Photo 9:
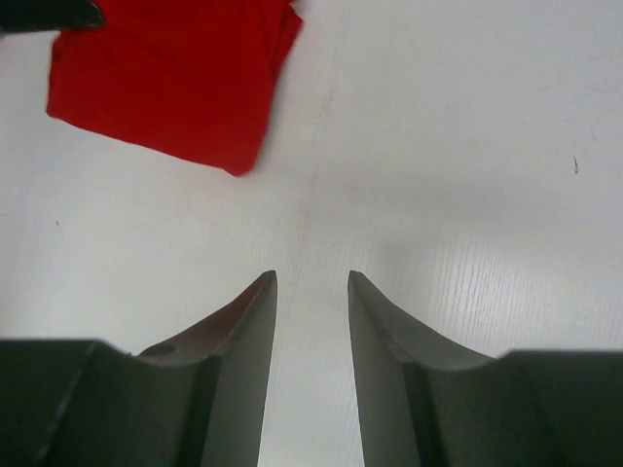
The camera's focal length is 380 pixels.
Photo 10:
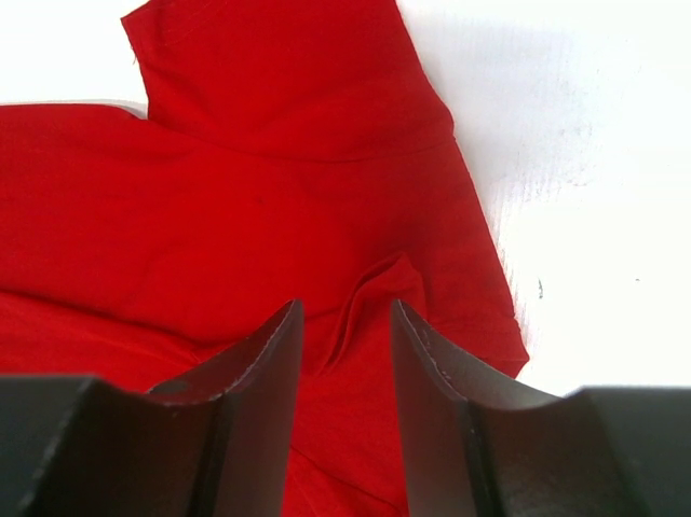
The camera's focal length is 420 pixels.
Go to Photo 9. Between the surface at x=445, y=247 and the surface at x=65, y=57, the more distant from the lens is the surface at x=445, y=247.
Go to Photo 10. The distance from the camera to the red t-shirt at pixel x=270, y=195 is 274mm.
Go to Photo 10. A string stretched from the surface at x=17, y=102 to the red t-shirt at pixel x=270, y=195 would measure 227mm.
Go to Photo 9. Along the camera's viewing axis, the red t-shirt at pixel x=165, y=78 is 274mm out.
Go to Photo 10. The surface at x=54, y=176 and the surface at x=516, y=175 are 334mm apart.
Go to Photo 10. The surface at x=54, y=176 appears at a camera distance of 323mm.
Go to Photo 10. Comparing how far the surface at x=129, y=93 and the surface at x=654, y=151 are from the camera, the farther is the surface at x=129, y=93.
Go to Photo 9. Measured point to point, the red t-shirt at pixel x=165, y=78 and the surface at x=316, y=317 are 242mm apart.
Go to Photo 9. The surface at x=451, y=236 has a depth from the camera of 335mm.
